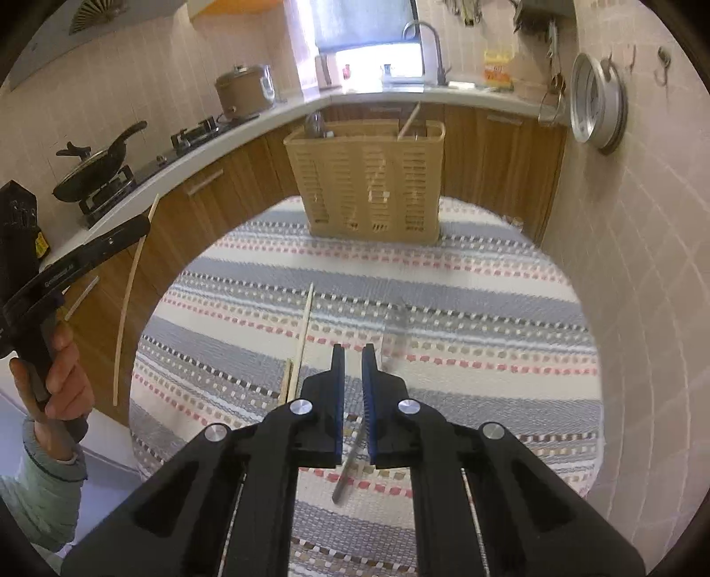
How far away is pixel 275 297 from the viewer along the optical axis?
0.324m

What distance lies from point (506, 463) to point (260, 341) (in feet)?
0.895

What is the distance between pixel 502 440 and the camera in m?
0.060

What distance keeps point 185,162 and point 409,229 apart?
0.638m

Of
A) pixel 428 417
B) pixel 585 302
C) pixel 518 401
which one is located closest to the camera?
pixel 428 417

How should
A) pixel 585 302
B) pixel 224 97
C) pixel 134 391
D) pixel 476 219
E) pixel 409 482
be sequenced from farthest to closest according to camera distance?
pixel 224 97 > pixel 585 302 > pixel 476 219 > pixel 134 391 > pixel 409 482

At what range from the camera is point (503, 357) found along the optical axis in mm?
233

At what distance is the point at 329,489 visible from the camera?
0.586 feet

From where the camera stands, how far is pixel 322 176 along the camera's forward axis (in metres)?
0.312

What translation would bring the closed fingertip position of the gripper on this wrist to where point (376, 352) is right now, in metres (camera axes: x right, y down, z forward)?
(0.021, 0.025, 0.131)

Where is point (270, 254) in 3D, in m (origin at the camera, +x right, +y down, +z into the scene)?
(-0.121, -0.049, 0.380)

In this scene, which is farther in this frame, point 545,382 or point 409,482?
point 545,382

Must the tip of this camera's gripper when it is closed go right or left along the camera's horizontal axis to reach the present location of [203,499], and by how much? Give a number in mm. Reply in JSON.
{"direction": "left", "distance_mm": 35}

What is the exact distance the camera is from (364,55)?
4.133ft

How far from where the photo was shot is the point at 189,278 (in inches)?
14.80

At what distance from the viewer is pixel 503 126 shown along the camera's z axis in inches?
31.89

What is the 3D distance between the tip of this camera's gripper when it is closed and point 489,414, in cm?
15.6

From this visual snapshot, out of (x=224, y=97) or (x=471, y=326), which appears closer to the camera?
(x=471, y=326)

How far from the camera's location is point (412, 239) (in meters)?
0.347

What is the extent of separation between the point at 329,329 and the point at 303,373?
0.184ft

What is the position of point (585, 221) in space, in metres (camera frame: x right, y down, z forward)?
(0.666, -0.194, 0.560)

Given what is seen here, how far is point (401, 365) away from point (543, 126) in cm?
104.7

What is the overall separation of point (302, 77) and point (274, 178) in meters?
0.970

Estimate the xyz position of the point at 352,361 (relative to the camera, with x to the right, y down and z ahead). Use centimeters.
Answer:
(-0.2, 7.0, 25.6)

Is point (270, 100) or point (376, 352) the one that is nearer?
point (376, 352)

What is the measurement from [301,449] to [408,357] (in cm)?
19.9

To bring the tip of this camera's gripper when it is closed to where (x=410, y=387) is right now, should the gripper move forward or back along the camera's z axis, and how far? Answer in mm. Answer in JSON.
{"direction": "forward", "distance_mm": 102}
